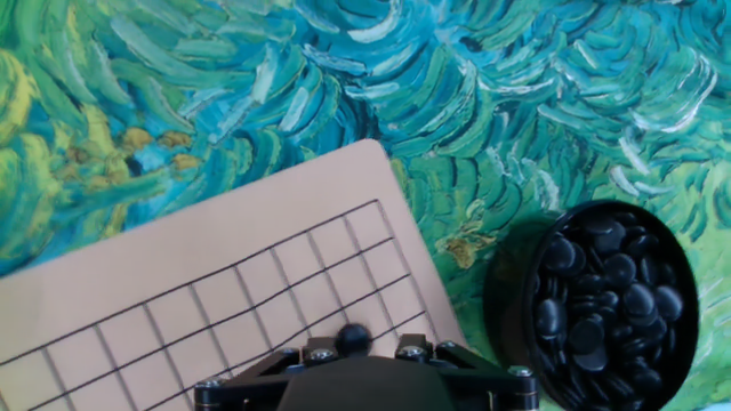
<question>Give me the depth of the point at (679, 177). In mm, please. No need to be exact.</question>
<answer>391 millimetres.</answer>
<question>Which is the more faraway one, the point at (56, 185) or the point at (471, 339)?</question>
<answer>The point at (471, 339).</answer>
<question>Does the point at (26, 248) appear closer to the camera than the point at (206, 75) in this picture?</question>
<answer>Yep.</answer>
